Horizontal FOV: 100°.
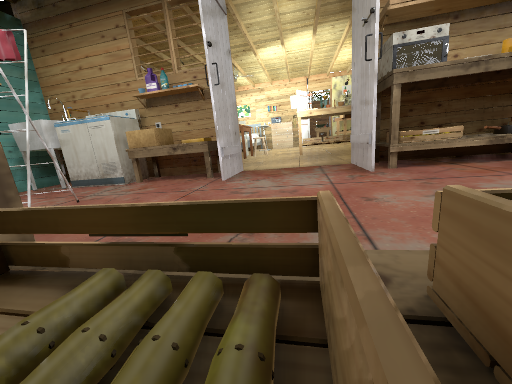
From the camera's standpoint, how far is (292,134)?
26.276 feet

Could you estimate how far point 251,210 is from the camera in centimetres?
19.9

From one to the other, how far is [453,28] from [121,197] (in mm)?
3522

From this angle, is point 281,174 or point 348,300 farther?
point 281,174

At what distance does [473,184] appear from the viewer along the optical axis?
4.148ft

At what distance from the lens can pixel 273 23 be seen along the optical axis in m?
4.084

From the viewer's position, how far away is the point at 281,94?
26.843 feet

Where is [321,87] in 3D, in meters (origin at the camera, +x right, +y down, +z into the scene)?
(2.391, -3.814, 7.862)

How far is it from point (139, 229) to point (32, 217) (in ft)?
0.474

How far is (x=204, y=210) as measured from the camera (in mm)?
209

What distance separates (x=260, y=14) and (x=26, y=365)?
4.836m

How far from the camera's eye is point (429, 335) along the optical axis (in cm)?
15.3

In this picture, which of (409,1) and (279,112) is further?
(279,112)

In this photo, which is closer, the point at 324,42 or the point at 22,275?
the point at 22,275

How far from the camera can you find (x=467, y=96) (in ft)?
7.255

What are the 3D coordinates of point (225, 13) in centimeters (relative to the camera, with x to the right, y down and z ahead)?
(-33.3, -194.9, 235.2)

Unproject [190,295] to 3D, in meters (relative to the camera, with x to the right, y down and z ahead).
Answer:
(-0.048, 0.077, 0.159)

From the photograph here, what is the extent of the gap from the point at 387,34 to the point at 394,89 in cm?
83.5

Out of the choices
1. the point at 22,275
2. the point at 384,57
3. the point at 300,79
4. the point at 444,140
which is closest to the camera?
the point at 22,275

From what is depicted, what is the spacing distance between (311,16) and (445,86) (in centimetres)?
293.5

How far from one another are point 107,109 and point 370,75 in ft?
10.823

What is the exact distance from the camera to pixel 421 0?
1.868m

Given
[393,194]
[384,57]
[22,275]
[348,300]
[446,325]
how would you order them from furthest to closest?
[384,57] > [393,194] > [22,275] > [446,325] > [348,300]
